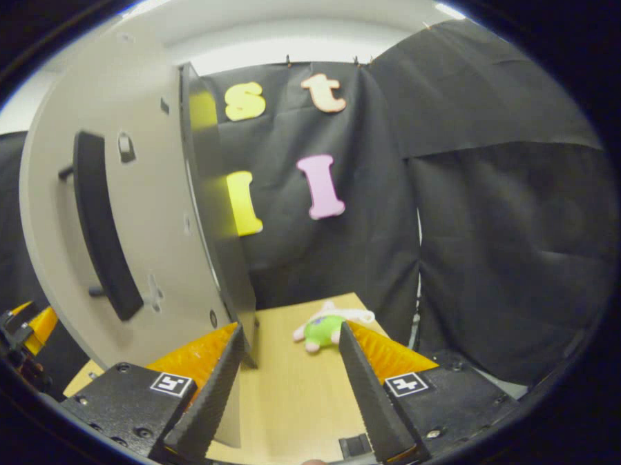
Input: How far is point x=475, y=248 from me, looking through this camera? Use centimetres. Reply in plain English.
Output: The estimated depth of point x=475, y=248 from the camera is 65.1cm.
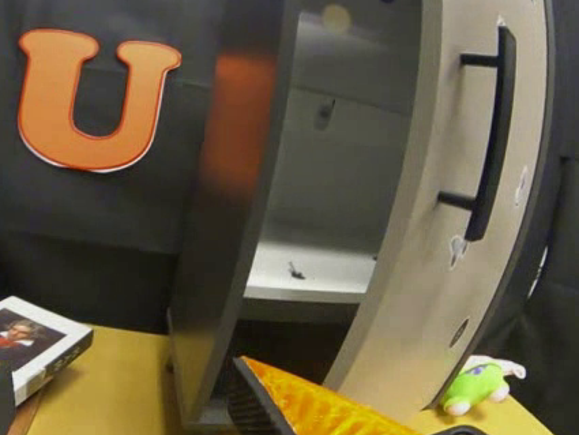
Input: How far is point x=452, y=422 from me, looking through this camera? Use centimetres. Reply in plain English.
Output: The estimated depth of point x=452, y=422 from the camera is 68.7cm.
